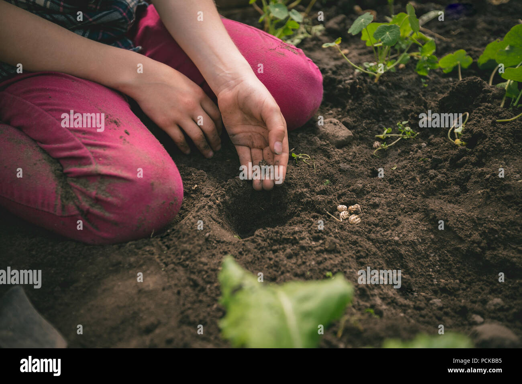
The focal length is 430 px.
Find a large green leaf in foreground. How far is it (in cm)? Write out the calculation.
Pixel: (278, 309)
Edge pixels: (224, 307), (343, 309)
Apparent size = √((343 − 224)² + (309 − 307)²) = 119 px
True size ≈ 11.2 cm
Distance = focal length × true size / apparent size = 430 × 11.2 / 119 = 40.5 cm
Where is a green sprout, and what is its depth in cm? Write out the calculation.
Pixel: (391, 43)
Edge pixels: (323, 44), (434, 48)
Apparent size = √((434 − 323)² + (48 − 44)²) = 111 px
True size ≈ 20.9 cm
Distance = focal length × true size / apparent size = 430 × 20.9 / 111 = 81.0 cm
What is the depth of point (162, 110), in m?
0.651
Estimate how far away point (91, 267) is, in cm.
53.3
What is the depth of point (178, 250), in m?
0.555
